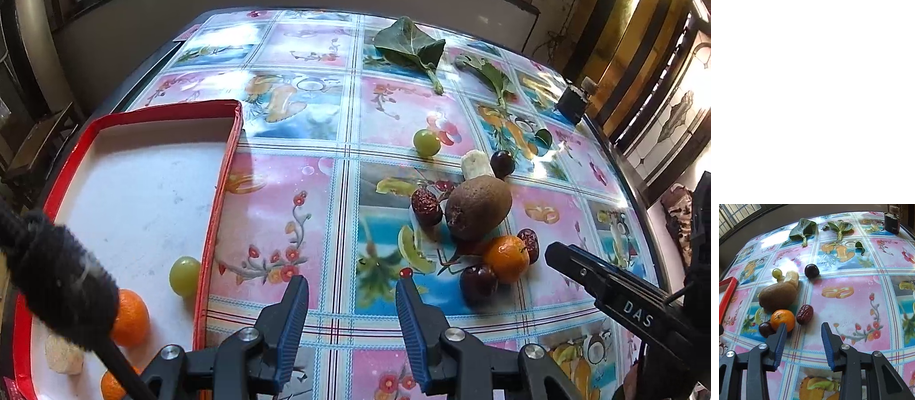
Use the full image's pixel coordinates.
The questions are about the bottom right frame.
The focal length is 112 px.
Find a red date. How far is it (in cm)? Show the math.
Location: (804, 314)
Edges: (799, 324), (810, 305)
Size in pixels = √((810 - 799)² + (324 - 305)²) = 22 px
Actual size ≈ 3.1 cm
Depth = focal length × actual size / size in pixels = 112 × 3.1 / 22 = 15.8 cm
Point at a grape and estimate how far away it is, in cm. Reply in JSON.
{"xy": [776, 272], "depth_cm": 23.4}
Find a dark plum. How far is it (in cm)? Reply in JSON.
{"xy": [766, 328], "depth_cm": 15.6}
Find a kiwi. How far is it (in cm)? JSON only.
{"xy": [777, 295], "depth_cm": 16.5}
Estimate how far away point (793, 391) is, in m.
0.110
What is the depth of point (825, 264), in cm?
22.4
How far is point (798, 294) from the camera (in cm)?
20.1
